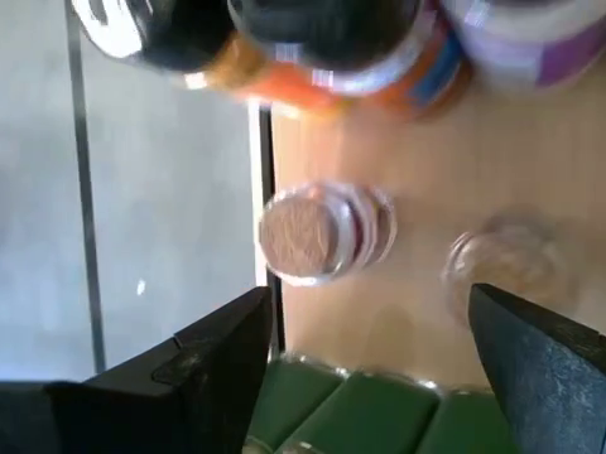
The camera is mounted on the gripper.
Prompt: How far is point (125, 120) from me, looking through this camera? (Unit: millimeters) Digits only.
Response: 1509

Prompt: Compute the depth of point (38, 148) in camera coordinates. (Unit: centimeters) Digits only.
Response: 180.4

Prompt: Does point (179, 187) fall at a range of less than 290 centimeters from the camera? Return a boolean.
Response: True

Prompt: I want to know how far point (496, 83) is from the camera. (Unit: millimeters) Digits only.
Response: 144

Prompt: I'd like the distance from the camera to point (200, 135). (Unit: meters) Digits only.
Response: 1.335

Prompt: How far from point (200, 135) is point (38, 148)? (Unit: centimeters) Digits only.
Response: 91.4

